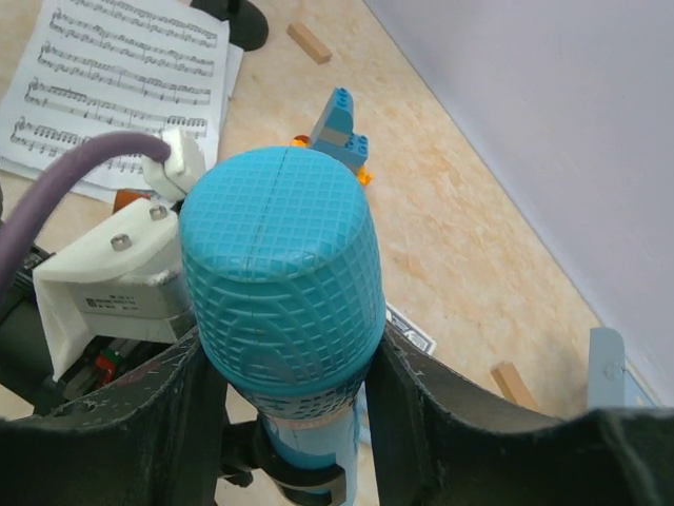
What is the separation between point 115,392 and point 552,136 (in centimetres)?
71.1

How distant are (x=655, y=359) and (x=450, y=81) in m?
0.514

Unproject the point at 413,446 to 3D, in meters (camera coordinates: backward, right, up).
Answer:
(-0.082, 0.013, -0.034)

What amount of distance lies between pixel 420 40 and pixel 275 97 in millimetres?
334

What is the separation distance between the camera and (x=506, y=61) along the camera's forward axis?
0.692 meters

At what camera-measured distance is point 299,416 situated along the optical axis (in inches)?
4.40

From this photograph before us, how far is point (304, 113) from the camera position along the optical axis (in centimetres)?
61.4

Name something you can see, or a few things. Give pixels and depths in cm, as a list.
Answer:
- blue microphone [280,274]: 7.9 cm

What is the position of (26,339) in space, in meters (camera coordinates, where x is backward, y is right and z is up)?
(-0.170, -0.121, -0.034)

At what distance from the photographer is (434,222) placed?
61.0 centimetres

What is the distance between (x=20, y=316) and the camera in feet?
0.561

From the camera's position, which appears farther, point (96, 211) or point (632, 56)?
point (632, 56)

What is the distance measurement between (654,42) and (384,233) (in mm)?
385

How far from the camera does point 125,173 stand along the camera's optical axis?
448 millimetres

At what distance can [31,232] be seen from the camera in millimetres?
98

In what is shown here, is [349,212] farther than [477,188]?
No

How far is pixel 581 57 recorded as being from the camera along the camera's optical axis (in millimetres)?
613

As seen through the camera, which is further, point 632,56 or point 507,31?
point 507,31
